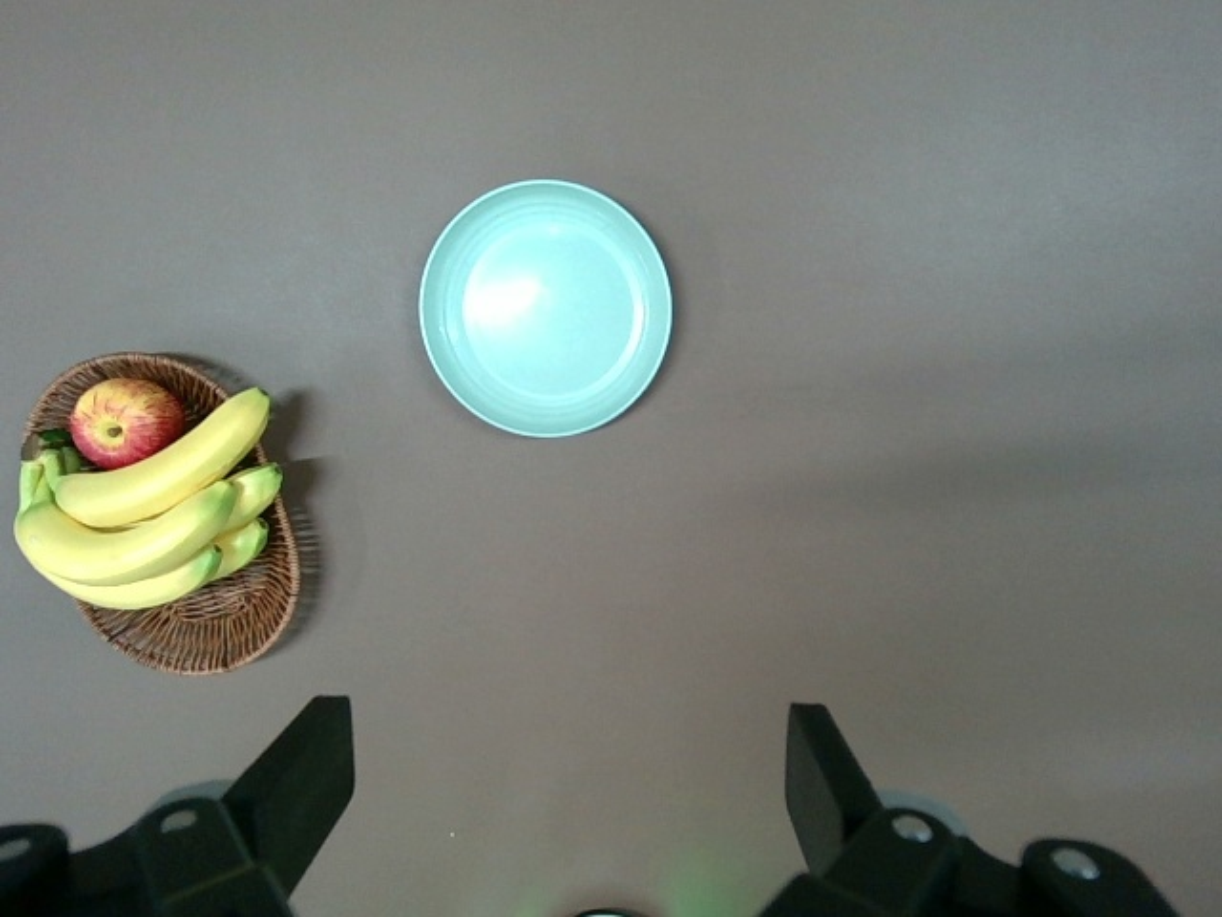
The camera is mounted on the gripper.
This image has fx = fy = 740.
From the image, the width of the plate at column 545, row 287 is estimated at 19.7 centimetres.
Seen from the camera, the plate at column 545, row 287 lies at a depth of 59.4 centimetres.
